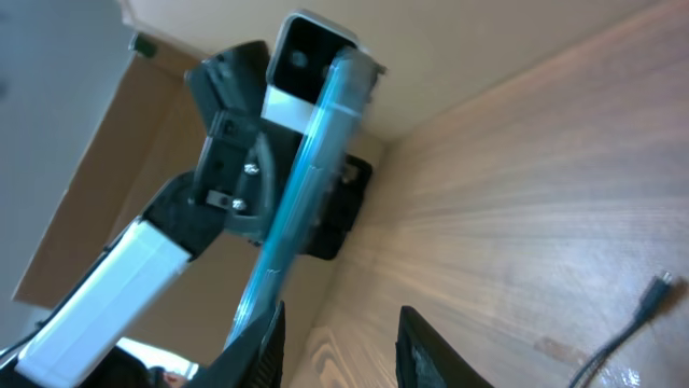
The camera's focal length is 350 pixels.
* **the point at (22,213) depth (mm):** 1899
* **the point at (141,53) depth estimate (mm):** 927
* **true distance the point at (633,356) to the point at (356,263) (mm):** 649
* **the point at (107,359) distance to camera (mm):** 350
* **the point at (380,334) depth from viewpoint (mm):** 615
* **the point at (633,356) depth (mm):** 256
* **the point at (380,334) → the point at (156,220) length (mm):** 462
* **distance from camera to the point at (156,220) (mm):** 277
